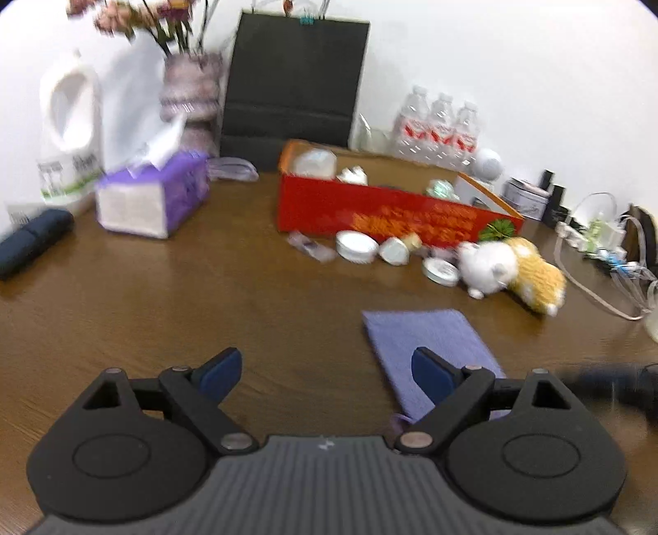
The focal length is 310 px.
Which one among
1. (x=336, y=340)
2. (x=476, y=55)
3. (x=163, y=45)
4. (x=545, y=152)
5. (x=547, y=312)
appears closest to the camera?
(x=336, y=340)

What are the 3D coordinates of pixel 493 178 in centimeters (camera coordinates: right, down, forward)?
(39.3, -22.9, 62.7)

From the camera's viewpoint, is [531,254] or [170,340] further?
[531,254]

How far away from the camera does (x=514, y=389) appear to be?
7.5 cm

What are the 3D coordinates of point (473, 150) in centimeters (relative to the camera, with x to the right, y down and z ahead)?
(33.3, -28.5, 60.0)

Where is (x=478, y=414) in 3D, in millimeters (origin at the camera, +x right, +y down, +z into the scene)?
(42, 39, 73)

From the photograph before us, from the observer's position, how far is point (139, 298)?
222mm

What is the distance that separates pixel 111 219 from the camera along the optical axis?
28.7 cm

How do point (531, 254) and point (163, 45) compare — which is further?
point (163, 45)

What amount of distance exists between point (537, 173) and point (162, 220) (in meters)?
0.874

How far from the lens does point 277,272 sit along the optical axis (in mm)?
285

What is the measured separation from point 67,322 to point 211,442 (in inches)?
8.80

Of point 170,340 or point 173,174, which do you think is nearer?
point 170,340

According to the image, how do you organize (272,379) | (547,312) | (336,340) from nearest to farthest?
(272,379), (336,340), (547,312)

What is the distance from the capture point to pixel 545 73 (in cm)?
50.7

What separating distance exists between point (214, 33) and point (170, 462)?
0.753m

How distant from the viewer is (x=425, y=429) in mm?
62

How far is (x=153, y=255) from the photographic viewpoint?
276 millimetres

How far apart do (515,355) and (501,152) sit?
24.79 inches

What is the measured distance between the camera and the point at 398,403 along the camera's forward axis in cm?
18.3

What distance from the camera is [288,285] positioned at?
0.271m

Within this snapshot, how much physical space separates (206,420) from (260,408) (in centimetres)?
11.1

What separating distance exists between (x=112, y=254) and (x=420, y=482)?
332 mm
